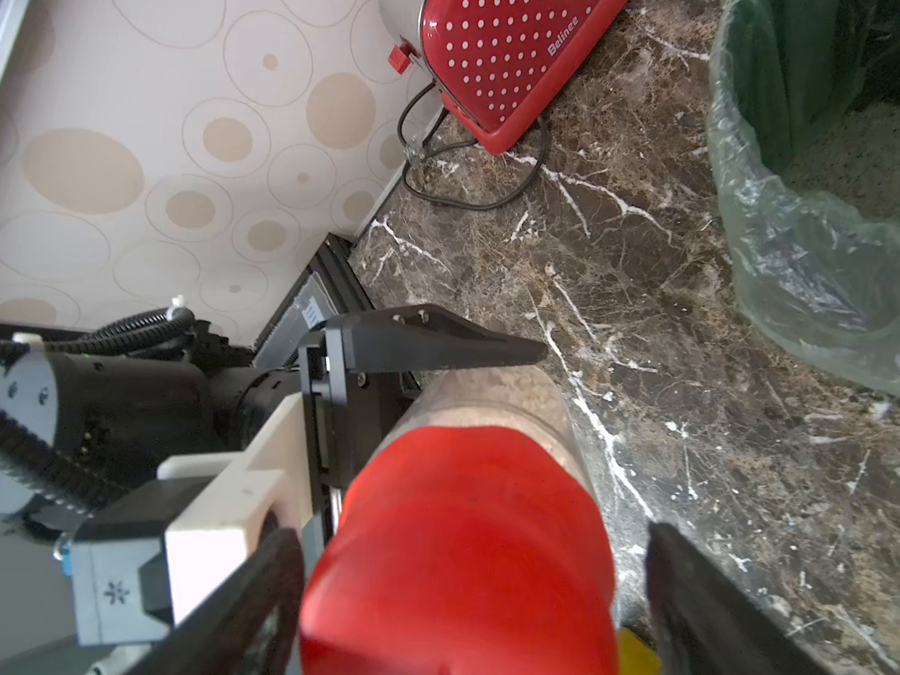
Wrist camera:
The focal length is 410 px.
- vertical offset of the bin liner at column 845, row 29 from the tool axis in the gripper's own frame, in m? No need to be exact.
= up 0.12
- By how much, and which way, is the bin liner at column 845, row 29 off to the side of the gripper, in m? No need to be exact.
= right 0.22
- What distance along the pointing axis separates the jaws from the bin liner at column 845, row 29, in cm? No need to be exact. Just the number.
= 23
